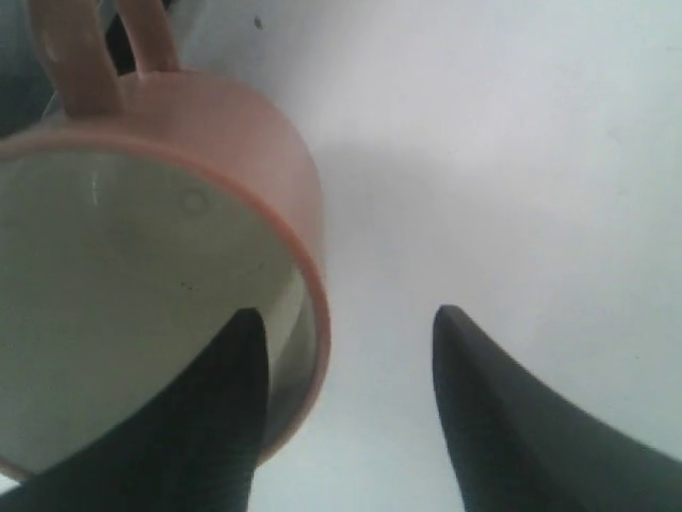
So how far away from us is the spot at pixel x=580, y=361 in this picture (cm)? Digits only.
18.6

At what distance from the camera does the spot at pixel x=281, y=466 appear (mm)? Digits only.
207

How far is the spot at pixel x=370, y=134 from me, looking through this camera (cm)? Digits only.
18.8

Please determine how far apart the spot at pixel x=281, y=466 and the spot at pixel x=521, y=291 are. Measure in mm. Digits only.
114

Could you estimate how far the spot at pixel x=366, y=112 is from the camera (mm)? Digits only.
188

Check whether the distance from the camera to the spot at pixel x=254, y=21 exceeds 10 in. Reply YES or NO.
NO.

